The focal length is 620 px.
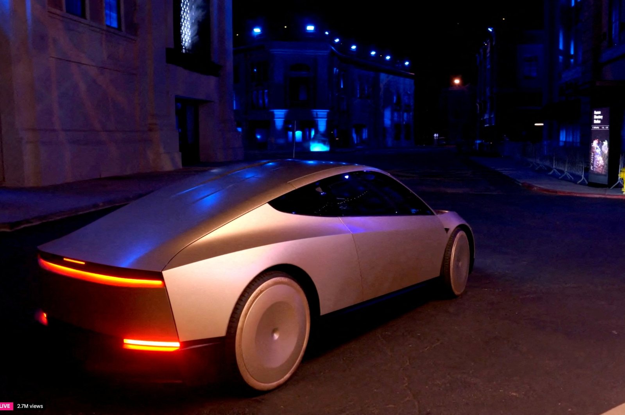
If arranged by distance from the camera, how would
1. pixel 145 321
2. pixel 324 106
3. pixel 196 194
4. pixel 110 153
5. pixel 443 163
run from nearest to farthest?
pixel 145 321
pixel 196 194
pixel 110 153
pixel 443 163
pixel 324 106

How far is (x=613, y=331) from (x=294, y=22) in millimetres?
70878

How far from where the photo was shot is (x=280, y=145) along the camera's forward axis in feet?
228

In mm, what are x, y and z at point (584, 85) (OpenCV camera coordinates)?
(12416, -5549, 28234)

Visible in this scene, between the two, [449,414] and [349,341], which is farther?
[349,341]

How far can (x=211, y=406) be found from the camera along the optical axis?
12.6 feet

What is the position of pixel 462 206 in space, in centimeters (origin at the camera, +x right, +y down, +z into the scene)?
(351, -2, 1454)

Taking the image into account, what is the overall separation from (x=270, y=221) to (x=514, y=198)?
44.3 feet

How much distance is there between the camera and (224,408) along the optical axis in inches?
150

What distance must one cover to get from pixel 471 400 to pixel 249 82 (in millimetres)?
70036

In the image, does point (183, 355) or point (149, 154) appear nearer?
point (183, 355)

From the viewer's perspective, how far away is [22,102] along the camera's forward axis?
61.1ft

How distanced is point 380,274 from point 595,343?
183cm

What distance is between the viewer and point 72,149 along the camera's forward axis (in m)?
20.4

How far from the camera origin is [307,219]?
14.6 ft

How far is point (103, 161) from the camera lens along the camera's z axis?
22.4 meters

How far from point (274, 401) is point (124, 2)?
942 inches

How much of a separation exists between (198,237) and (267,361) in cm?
91

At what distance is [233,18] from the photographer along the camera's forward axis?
7712cm

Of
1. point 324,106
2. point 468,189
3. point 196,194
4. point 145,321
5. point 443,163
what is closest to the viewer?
point 145,321

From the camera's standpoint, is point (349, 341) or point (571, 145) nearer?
point (349, 341)

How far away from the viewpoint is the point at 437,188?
19.5 meters

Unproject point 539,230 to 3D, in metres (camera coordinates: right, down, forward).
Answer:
(4.00, 0.40, 10.91)
